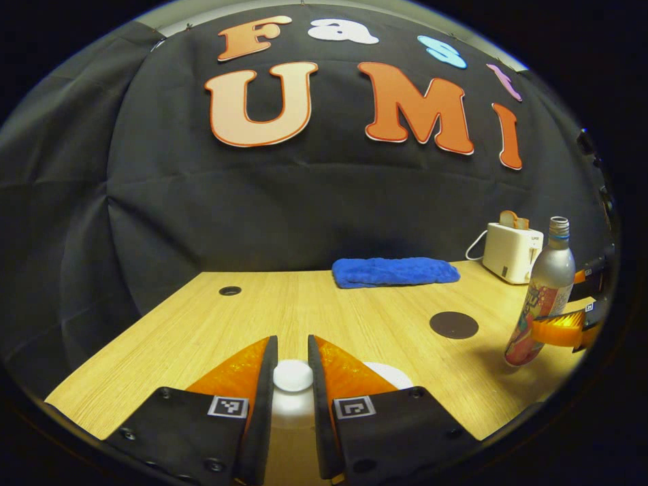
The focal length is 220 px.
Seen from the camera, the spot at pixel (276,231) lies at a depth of 58.0 cm.
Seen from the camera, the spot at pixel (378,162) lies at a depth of 50.8 cm.
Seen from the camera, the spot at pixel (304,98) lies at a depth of 44.9 cm.
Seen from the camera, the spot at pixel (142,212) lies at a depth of 45.3 cm.
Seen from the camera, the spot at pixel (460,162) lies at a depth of 47.6 cm.
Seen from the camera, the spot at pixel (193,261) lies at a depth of 56.4 cm.
